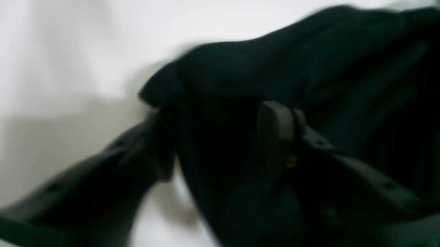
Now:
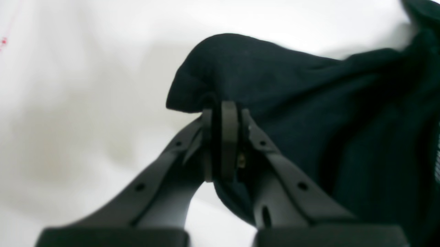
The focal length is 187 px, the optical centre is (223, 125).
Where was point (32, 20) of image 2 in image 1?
out of view
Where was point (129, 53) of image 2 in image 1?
out of view
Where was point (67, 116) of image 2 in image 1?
out of view
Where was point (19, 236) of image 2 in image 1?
out of view
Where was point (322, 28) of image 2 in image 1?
out of view
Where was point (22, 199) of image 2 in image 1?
out of view
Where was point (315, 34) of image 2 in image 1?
out of view
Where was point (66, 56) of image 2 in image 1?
out of view
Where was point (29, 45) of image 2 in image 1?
out of view
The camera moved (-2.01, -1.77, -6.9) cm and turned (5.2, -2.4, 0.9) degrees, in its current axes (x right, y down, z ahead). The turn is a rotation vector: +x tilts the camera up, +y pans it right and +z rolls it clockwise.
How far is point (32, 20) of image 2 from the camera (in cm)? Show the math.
Match in image 1: out of view, so can't triangulate
Estimated depth: about 19.2 cm
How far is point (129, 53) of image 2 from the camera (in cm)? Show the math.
Match in image 1: out of view, so can't triangulate
Estimated depth: about 19.7 cm
